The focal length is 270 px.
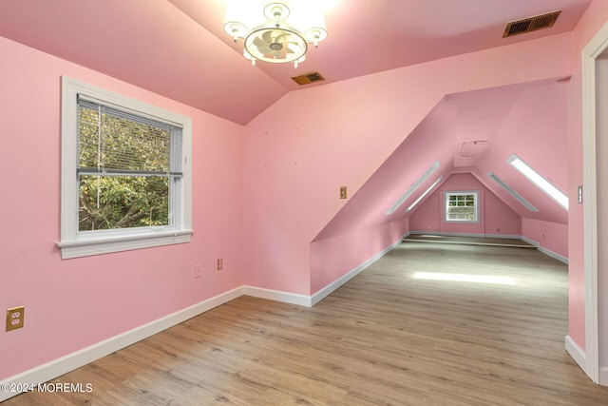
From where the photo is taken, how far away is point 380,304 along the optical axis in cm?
300

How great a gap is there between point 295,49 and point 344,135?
1.26m

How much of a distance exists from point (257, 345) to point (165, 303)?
922 millimetres

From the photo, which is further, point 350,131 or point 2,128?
point 350,131

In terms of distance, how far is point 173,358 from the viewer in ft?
6.32

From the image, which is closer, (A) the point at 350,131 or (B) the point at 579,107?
(B) the point at 579,107

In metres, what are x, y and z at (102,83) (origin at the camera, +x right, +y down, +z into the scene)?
(-1.45, -0.86, 1.96)

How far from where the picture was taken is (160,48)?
1.90 m

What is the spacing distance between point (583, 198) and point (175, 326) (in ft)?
10.5

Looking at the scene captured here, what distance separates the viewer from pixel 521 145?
345 centimetres

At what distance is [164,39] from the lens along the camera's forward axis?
1.84m

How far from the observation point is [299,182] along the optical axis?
291 centimetres

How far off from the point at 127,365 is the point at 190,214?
4.11 feet

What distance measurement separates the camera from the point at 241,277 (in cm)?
326

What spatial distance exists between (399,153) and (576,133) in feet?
3.95

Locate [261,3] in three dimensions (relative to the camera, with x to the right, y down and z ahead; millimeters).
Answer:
(-218, -1028, 1405)

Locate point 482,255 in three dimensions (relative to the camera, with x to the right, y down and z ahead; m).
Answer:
(3.78, 1.11, 5.79)

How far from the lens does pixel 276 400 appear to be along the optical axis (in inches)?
59.7

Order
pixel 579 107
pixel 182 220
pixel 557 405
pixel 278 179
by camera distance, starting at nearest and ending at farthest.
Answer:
pixel 557 405 < pixel 579 107 < pixel 182 220 < pixel 278 179

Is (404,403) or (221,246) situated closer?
(404,403)

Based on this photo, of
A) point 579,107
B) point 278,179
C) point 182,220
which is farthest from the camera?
point 278,179

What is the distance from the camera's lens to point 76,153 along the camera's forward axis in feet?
6.05

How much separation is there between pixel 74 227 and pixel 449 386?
2.59 metres
